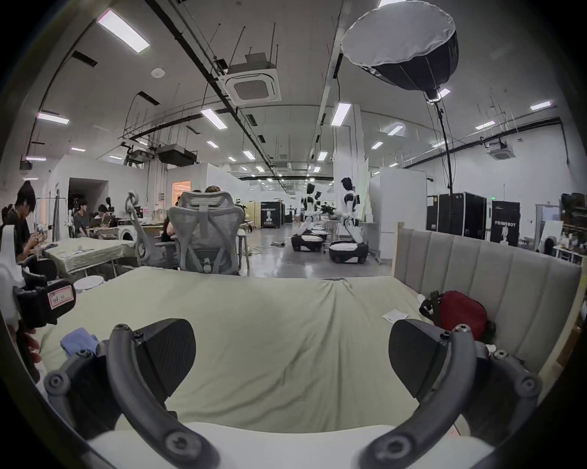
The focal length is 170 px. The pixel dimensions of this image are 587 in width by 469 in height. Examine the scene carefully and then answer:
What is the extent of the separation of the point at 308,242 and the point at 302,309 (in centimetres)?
309.9

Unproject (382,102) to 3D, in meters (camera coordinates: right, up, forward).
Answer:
(3.124, 4.639, 4.419)

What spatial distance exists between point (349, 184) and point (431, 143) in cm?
646.2

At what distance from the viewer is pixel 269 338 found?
525 millimetres

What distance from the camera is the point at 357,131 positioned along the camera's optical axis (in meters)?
5.276

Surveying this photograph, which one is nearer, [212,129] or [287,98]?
[287,98]

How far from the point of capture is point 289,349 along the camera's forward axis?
0.476 m

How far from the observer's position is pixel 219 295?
2.677 ft

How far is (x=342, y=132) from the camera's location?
5.430 m

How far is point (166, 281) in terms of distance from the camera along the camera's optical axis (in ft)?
2.917

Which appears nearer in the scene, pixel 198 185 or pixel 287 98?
pixel 287 98

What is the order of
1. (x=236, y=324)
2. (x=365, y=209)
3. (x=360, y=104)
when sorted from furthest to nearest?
(x=360, y=104) > (x=365, y=209) > (x=236, y=324)

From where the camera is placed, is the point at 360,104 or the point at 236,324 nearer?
the point at 236,324

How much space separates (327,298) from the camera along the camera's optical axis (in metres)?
0.823

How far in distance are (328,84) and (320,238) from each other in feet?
12.654

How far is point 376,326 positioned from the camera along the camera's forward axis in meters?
0.566

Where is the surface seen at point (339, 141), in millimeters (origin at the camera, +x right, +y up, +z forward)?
(1648, 3360, 5535)

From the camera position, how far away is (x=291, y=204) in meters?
7.456

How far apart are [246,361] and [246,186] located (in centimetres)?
778.2

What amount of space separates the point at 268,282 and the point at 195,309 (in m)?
0.475

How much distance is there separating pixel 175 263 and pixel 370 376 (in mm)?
1740

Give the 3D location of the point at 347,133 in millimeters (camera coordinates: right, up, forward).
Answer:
(1948, 3642, 5391)

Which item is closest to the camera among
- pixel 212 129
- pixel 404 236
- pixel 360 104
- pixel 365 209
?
pixel 404 236
